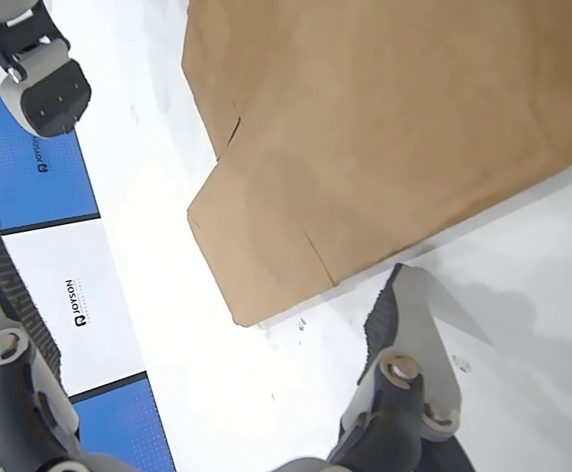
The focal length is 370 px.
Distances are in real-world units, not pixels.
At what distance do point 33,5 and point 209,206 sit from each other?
0.16m

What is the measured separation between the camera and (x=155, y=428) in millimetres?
2337

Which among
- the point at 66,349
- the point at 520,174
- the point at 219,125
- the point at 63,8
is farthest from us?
the point at 66,349

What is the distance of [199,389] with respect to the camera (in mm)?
326

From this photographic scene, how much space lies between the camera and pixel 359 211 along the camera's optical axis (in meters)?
0.14

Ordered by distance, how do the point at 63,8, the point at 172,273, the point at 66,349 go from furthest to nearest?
the point at 66,349 > the point at 63,8 > the point at 172,273

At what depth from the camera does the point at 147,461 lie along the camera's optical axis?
2.25 meters

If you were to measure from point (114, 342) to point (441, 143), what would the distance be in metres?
2.76

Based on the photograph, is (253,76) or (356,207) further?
(253,76)

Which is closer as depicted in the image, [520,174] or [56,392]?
[56,392]

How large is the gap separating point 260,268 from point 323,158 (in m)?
0.07

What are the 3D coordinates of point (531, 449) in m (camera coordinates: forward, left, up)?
(0.113, -0.070, -0.060)

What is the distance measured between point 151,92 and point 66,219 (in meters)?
2.88

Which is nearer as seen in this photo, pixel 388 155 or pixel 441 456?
pixel 441 456

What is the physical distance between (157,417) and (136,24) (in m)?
2.65

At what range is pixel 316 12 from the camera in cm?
12.8

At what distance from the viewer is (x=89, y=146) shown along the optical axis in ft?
1.74

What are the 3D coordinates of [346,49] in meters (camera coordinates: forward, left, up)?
(0.123, -0.019, 0.059)

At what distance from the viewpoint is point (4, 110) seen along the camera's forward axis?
2.83 m

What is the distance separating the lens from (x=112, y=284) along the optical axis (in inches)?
101.78

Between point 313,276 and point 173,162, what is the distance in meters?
0.17

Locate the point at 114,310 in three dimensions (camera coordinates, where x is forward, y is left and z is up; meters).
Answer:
(2.514, 1.257, -0.558)

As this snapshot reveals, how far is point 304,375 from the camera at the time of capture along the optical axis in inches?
7.52
